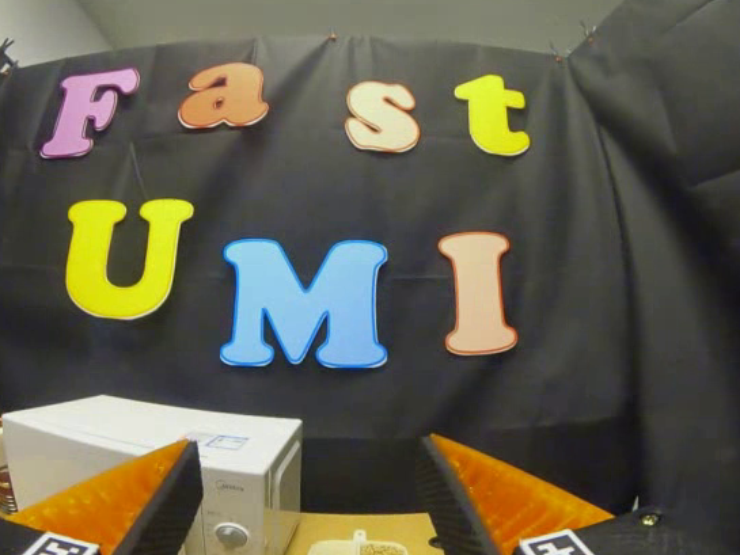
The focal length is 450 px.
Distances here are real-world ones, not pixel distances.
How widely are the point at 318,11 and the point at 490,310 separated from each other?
2179mm

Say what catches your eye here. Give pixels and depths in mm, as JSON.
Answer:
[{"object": "microwave", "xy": [253, 471], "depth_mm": 424}]

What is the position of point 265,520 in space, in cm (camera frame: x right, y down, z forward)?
(-11.0, 32.3, 42.1)

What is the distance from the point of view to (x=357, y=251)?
92.7cm

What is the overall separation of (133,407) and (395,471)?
21.28 inches

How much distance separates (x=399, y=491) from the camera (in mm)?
816

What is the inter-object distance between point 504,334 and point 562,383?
0.605ft

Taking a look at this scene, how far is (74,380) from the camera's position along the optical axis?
0.816m

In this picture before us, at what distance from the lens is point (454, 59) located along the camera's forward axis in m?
1.067

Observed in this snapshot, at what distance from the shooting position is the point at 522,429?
84.5 centimetres

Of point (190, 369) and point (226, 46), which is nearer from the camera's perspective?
point (190, 369)

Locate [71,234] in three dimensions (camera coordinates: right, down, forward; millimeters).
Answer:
(-727, -118, 875)

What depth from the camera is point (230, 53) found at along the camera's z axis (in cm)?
103.8

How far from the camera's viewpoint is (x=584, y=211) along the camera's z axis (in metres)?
0.912

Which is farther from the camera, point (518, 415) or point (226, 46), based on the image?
point (226, 46)

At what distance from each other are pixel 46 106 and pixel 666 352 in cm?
173.1

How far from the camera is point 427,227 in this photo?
95.1 centimetres

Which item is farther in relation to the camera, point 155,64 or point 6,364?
point 155,64
